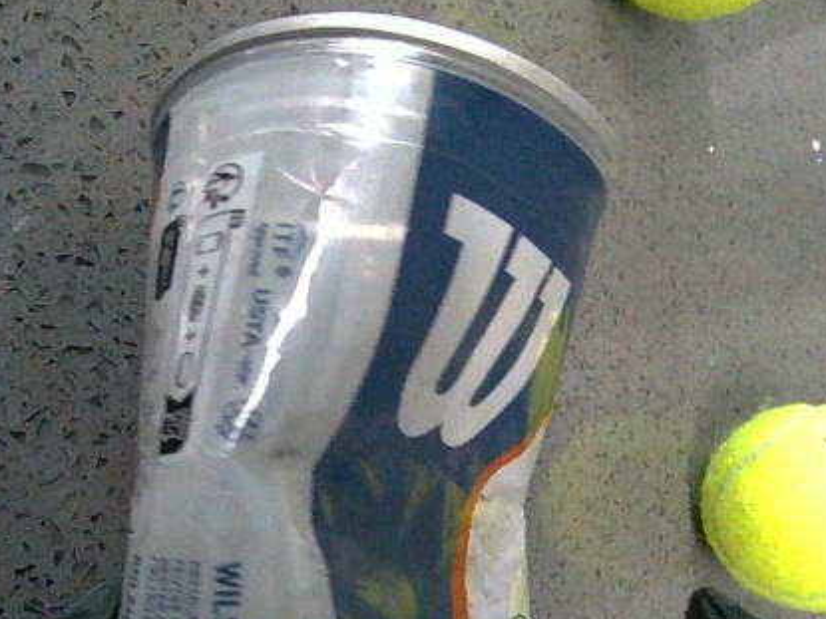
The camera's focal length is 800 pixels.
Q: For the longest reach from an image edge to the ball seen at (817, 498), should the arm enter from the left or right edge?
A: left
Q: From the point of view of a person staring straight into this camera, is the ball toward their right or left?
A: left
